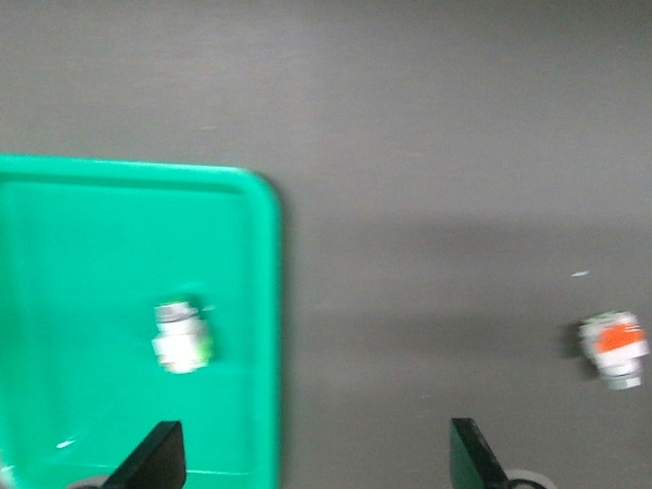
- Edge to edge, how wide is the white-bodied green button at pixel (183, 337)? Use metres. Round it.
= 0.05
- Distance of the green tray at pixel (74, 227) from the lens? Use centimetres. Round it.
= 39
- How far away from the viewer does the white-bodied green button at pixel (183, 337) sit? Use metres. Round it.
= 0.38
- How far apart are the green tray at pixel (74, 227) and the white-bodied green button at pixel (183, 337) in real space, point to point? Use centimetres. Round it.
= 14
